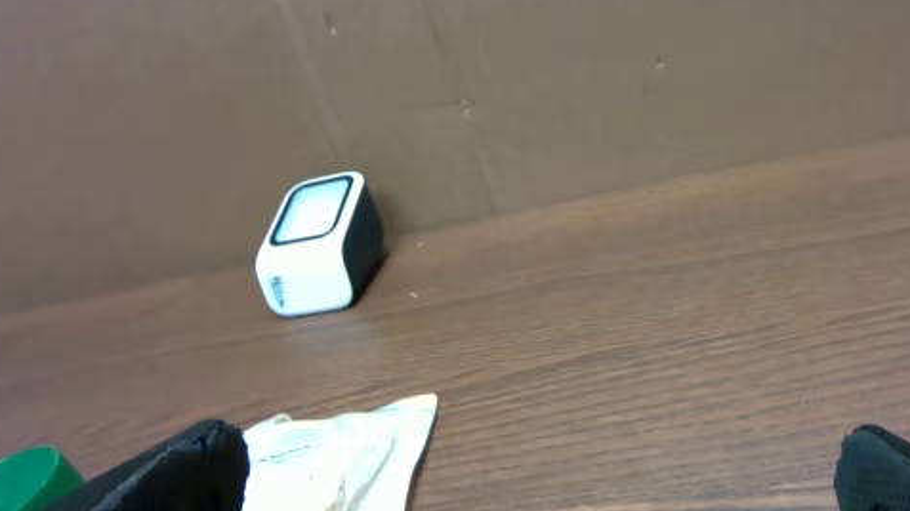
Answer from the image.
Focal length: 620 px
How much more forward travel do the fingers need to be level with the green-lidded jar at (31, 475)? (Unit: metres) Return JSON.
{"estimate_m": 0.150}
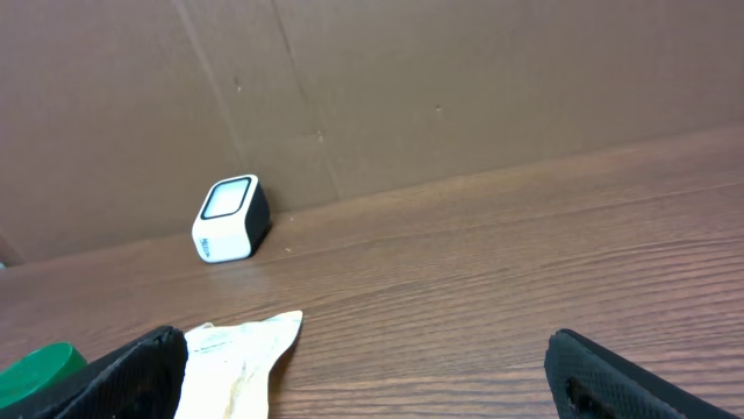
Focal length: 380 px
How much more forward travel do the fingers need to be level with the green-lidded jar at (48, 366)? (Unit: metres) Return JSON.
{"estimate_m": 0.144}
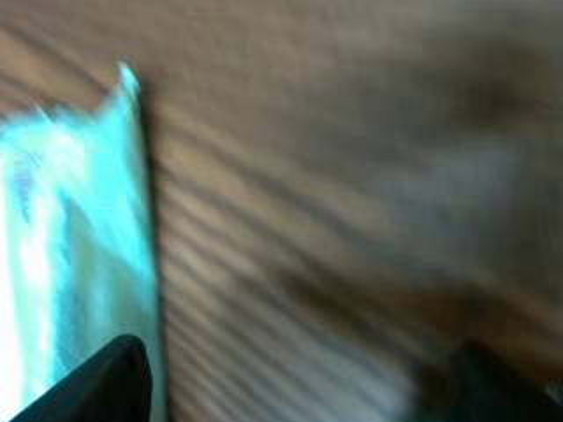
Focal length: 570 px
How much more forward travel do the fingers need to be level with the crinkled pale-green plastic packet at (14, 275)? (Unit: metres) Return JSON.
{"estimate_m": 0.025}
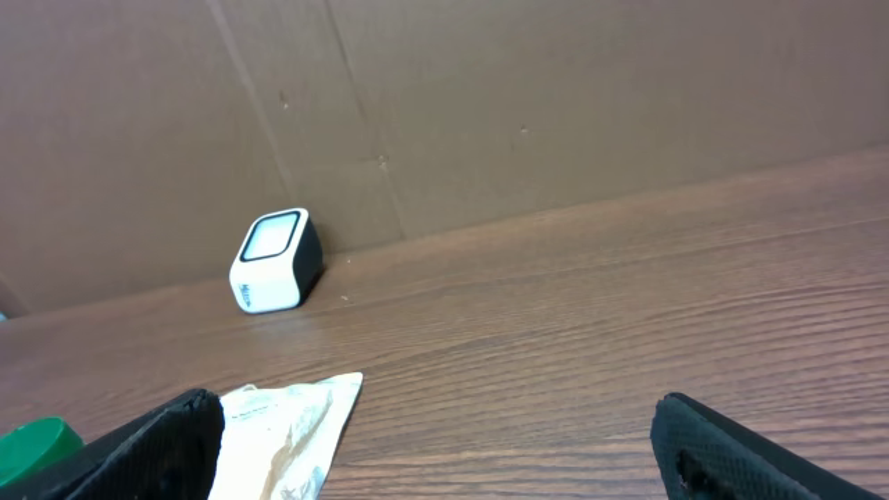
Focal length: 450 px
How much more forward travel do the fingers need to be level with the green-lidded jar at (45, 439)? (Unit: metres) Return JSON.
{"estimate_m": 0.142}
